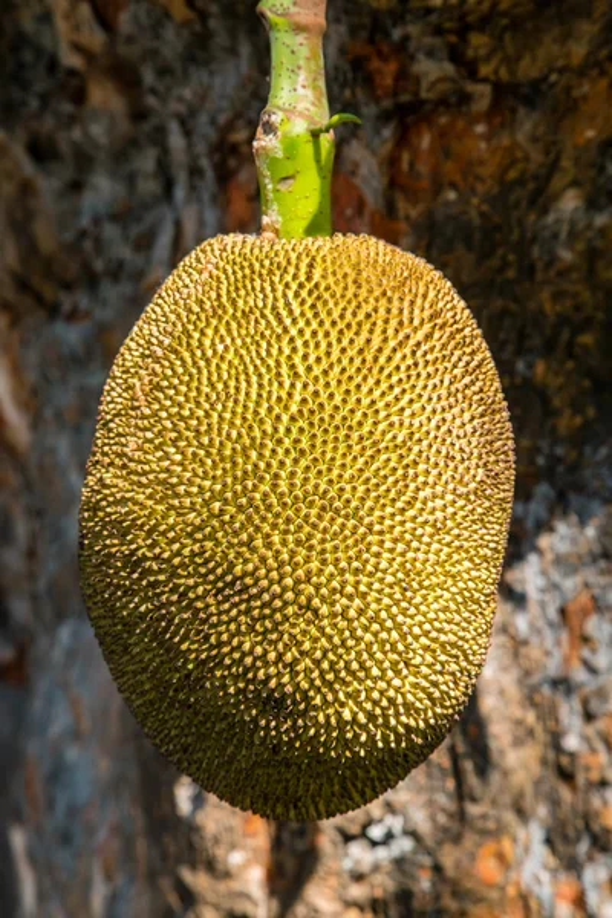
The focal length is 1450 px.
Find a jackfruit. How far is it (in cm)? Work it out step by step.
Pixel: (297, 519)
Edges: (283, 817), (315, 239)
Apparent size = √((315 − 283)² + (817 − 239)²) = 579 px
Actual size ≈ 35.0 cm
Depth = focal length × actual size ÷ apparent size = 1450 × 35.0 ÷ 579 = 87.7 cm
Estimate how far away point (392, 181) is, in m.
1.163
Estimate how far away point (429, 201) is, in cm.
116.3
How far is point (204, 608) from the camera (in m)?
0.861
